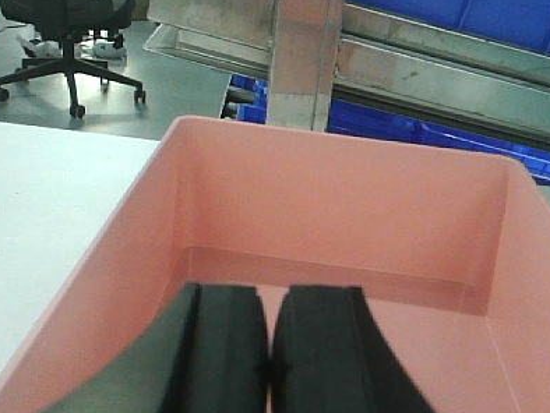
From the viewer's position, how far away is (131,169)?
64.9 cm

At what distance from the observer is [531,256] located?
1.401 ft

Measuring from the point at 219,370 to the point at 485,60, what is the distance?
0.71 metres

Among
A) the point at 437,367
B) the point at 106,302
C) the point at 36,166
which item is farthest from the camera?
the point at 36,166

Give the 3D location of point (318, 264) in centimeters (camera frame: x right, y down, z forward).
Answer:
(3.3, 4.3, 51.8)

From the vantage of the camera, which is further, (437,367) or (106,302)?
(437,367)

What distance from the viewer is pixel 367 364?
0.290 feet

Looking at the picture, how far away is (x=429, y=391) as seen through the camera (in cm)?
43.8

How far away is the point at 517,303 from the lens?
43.6 centimetres

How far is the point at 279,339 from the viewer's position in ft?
0.32

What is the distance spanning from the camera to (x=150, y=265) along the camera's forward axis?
1.340 ft

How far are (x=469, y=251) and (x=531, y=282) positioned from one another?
0.08 metres

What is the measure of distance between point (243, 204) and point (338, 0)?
24.4cm

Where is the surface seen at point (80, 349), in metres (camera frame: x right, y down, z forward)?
(-0.087, 0.064, 0.310)

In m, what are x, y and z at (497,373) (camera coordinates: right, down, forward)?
(0.136, 0.102, 0.434)

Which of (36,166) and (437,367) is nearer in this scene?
(437,367)

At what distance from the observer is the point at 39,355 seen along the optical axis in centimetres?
26.6

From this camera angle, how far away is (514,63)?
2.414 feet

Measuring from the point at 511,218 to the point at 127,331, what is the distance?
26.1 centimetres

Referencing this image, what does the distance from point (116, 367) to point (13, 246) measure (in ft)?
1.46

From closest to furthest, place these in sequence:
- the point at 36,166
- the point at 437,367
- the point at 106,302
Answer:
1. the point at 106,302
2. the point at 437,367
3. the point at 36,166

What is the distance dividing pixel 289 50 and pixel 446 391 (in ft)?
1.14

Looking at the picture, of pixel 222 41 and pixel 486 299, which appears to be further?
pixel 222 41
